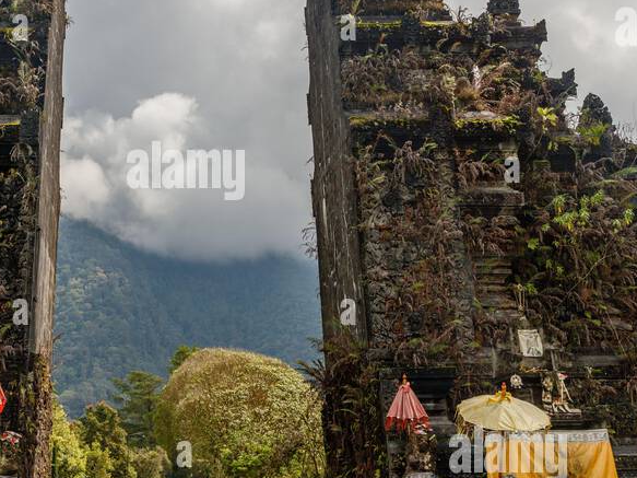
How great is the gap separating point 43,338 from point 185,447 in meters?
9.76

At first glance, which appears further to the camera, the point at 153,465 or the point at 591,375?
the point at 153,465

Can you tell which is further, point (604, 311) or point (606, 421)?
point (604, 311)

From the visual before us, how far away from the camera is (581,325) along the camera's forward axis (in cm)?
1598

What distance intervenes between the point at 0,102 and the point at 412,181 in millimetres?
8928

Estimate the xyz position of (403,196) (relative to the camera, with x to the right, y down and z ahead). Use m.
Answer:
(1.60, -0.87, 14.87)

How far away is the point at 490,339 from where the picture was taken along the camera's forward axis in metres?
14.7

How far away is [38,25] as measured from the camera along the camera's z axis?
16574mm

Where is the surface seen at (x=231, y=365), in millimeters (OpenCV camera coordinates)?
(-4781, 6719, 38142)

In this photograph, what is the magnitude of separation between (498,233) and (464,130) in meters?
2.29

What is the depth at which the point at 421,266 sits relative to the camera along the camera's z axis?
14467mm

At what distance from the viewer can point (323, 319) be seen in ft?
58.8

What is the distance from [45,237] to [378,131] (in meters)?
7.64

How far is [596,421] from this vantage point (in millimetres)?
11250

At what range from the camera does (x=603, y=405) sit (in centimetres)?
1425

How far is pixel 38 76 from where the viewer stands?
15783mm

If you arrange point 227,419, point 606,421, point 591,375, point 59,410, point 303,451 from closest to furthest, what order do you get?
point 606,421 < point 591,375 < point 303,451 < point 59,410 < point 227,419

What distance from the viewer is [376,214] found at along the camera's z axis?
1466 centimetres

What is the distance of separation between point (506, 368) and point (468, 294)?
1.53 meters

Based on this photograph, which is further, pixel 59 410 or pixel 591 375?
pixel 59 410

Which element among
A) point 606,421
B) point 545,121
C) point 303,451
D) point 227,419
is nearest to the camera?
point 606,421

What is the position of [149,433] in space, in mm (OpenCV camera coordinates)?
(-14959, 17031, 61631)

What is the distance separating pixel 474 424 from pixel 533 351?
324 cm
